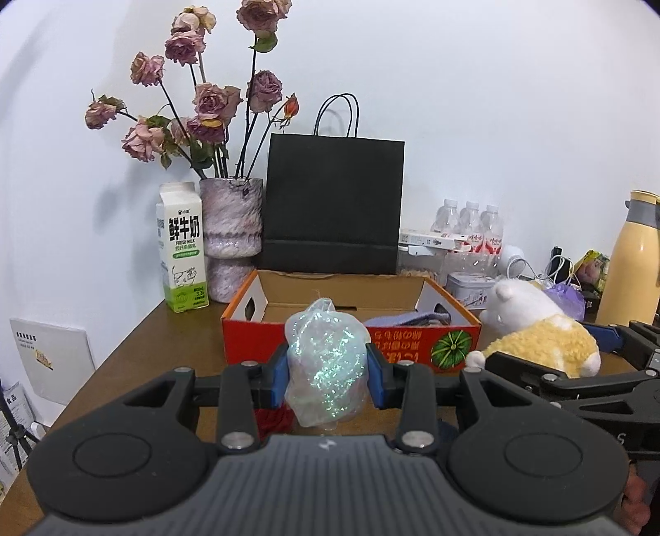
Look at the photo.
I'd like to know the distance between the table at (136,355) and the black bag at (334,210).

About 0.416 meters.

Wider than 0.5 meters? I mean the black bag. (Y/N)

N.

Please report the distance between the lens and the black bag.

About 0.561 meters.

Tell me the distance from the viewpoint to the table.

About 0.368 meters.

